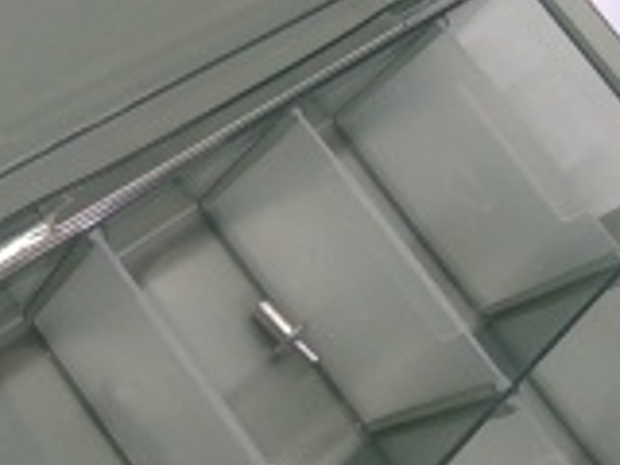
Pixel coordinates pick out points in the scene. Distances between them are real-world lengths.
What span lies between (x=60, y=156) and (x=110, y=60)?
0.102 feet

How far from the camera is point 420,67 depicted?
7.71 inches

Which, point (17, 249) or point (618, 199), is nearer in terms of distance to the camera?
point (17, 249)

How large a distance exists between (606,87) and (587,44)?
11 millimetres

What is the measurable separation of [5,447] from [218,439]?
0.147ft

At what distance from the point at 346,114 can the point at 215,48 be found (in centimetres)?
3.6

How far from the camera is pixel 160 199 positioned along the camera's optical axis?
0.597ft

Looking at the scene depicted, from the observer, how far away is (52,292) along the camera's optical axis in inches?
5.60

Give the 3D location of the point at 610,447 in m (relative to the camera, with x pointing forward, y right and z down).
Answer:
(0.214, 0.069, 0.051)

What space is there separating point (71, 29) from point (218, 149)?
0.064m

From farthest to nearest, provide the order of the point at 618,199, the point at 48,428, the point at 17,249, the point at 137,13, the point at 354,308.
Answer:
the point at 618,199 → the point at 137,13 → the point at 354,308 → the point at 48,428 → the point at 17,249

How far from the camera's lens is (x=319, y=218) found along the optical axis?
16.5 cm

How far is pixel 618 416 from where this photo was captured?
8.20 inches

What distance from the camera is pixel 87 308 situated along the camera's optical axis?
0.448 ft

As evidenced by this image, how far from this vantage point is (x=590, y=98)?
8.98 inches

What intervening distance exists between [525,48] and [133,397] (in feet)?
0.474

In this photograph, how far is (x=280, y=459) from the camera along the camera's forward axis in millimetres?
174

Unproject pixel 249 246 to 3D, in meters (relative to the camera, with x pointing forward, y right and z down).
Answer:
(0.182, -0.014, 0.003)

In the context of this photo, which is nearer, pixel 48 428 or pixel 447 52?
pixel 48 428

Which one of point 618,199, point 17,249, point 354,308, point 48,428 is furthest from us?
point 618,199

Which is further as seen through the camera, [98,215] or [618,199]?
[618,199]

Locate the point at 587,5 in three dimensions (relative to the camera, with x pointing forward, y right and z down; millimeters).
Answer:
(220, 64, -54)

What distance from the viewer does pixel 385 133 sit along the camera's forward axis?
210 millimetres
